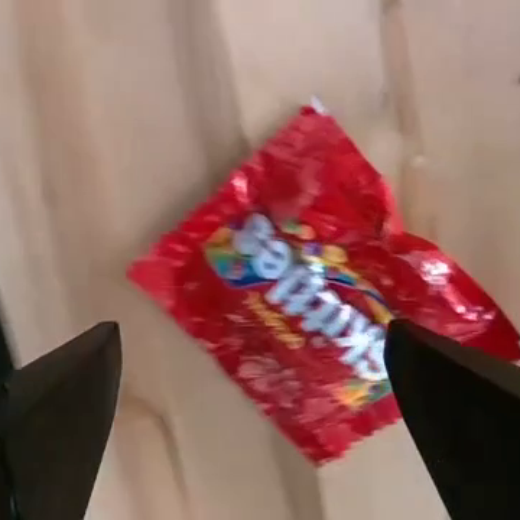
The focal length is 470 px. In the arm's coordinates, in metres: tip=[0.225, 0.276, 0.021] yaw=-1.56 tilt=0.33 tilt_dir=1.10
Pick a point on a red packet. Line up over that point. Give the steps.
Red packet: at (324, 340)
Going straight down, the gripper lands at: (278, 309)
Offset right in the image: about 0.013 m
Offset up in the image: about -0.009 m
Image right, in the arm's axes = (cos(yaw), sin(yaw)) = (cos(-1.56), sin(-1.56)) = (0.011, -1.000)
Image up, in the arm's axes = (-sin(yaw), cos(yaw)) = (1.000, 0.011)
Move = offset right * image right + offset up * image up = 0.013 * (0.011, -1.000) + (-0.009) * (1.000, 0.011) = (-0.009, -0.013) m
Goal = tip + move = (0.225, 0.276) + (-0.009, -0.013) = (0.216, 0.263) m
Distance to move = sqrt((-0.009)^2 + (-0.013)^2) = 0.016 m
Lined up before moving (within 0.02 m)? 0.016 < 0.02, so yes
